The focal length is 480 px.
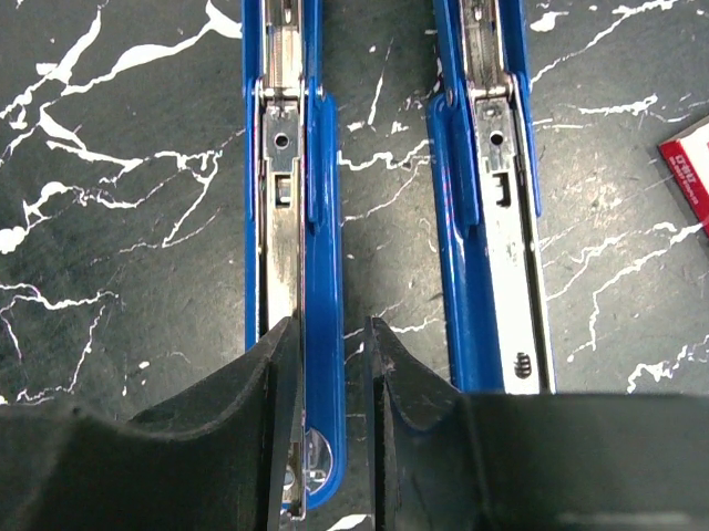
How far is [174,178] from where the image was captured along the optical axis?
0.586 feet

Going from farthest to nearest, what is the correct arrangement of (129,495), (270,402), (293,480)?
(293,480) > (270,402) > (129,495)

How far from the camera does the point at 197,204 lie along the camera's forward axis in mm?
179

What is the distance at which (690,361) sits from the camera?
17.6 centimetres

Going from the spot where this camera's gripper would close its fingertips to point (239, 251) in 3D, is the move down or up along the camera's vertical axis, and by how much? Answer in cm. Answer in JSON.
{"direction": "up", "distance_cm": 2.4}

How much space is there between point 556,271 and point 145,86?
0.166 metres

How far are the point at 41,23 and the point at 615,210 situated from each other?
22.3 cm

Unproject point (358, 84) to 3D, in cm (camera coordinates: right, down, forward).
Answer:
(0.1, -6.6, 17.5)

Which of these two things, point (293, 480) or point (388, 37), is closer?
point (293, 480)

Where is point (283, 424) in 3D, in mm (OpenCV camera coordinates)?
(-17, 38, 115)

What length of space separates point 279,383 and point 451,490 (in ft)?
0.244

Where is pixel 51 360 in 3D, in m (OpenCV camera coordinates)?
(-0.117, 0.037, 0.184)

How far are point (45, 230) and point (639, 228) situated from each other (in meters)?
0.222

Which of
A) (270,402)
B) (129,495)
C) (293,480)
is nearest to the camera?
(129,495)

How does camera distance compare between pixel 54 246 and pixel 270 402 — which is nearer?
pixel 270 402

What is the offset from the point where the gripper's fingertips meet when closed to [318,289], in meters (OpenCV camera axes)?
(-0.005, -0.011, 0.019)

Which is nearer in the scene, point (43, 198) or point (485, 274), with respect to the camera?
point (485, 274)

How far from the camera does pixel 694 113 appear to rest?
0.562ft

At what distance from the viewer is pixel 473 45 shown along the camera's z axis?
0.150 meters

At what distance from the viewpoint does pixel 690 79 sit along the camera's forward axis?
0.171 meters

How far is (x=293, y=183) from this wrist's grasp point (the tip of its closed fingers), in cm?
4.7

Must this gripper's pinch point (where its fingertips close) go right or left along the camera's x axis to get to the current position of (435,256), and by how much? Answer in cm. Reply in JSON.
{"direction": "right", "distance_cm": 3.8}

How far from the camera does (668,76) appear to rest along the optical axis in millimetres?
171

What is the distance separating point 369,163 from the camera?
17.6cm

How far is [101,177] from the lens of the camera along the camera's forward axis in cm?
18.0

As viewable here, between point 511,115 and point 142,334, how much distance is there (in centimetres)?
15.2

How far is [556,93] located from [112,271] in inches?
6.97
